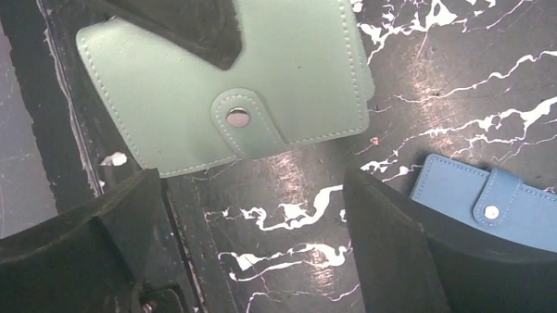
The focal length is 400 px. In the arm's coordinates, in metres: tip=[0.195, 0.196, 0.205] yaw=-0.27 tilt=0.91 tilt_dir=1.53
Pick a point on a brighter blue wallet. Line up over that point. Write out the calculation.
Brighter blue wallet: at (498, 205)
Where the gripper would land: (314, 149)
Gap right in the image ≈ 0.130 m
Gap up in the image ≈ -0.037 m
Image right, in the arm's axes = (cos(yaw), sin(yaw)) = (cos(-0.27), sin(-0.27)) = (0.964, -0.267)
Image up, in the arm's axes = (-sin(yaw), cos(yaw)) = (0.267, 0.964)
Move = gap right × image right + gap up × image up = 0.130 × (0.964, -0.267) + (-0.037) × (0.267, 0.964) = (0.115, -0.070) m
New position = tip + move = (0.195, 0.196) + (0.115, -0.070) = (0.310, 0.126) m
Distance to move = √(0.115² + (-0.070)²) = 0.135 m
Lined up already (within 0.02 m)? 0.135 ≥ 0.02, so no
